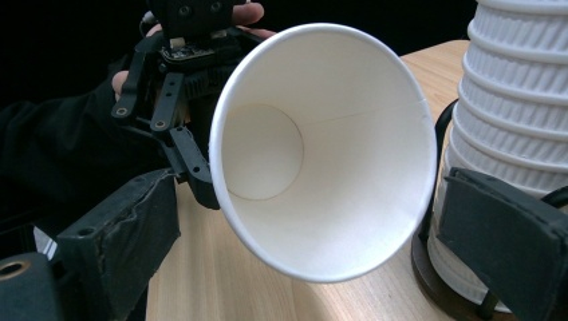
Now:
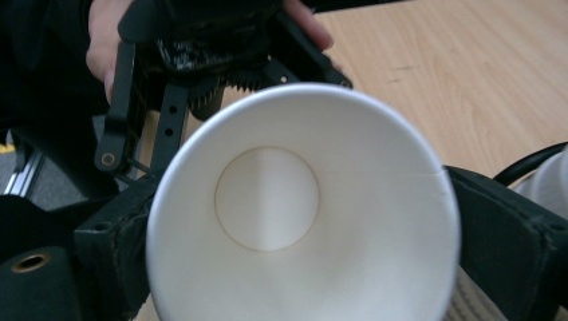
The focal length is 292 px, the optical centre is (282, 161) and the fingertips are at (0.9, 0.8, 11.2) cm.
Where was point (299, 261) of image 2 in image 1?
[293, 201]
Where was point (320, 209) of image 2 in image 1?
[304, 158]
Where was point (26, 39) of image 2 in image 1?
[66, 128]
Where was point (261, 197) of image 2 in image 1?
[255, 154]
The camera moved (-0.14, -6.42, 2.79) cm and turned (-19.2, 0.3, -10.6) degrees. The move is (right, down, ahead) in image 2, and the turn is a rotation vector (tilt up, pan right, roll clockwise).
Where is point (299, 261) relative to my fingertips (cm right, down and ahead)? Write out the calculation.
In image 1: (293, 201)
Lens distortion: small
With the camera's turn undone = (293, 201) rotated by (19.2, -0.3, 10.6) degrees = (293, 104)
Parallax in y = 104 - 261 = -157 px
Pixels from centre = 104 - 161 = -57 px
Depth = (focal length * move down - pixels from centre * move ahead) / parallax = (292 * (-6.42) - (-57) * 2.79) / (-157) = (-1874.64 - (-159.03)) / (-157) = -1715.61 / (-157) = 10.9 cm
Right of the camera = (x - centre x) * depth / focal length = (299 - 282) * 10.9 / 292 = 0.6 cm
Down from the camera = (y - centre y) * depth / focal length = (261 - 161) * 10.9 / 292 = 3.7 cm
From the fingertips = (right, down, depth) - fingertips = (0.6, 3.7, 10.9) - (0.9, 0.8, 11.2) = (-0.3, 2.9, -0.3) cm
Between the fingers? no
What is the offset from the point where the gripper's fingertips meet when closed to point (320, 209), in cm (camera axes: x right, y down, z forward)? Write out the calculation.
In image 1: (304, 158)
Lens distortion: small
With the camera's turn undone = (304, 158) rotated by (19.2, -0.3, 10.6) degrees = (313, 61)
Parallax in y = 61 - 209 = -148 px
Pixels from centre = 61 - 161 = -100 px
Depth = (focal length * move down - pixels from centre * move ahead) / parallax = (292 * (-6.42) - (-100) * 2.79) / (-148) = (-1874.64 - (-279)) / (-148) = -1595.64 / (-148) = 10.8 cm
Right of the camera = (x - centre x) * depth / focal length = (320 - 282) * 10.8 / 292 = 1.4 cm
Down from the camera = (y - centre y) * depth / focal length = (209 - 161) * 10.8 / 292 = 1.8 cm
From the fingertips = (right, down, depth) - fingertips = (1.4, 1.8, 10.8) - (0.9, 0.8, 11.2) = (0.5, 1.0, -0.4) cm
Between the fingers? yes
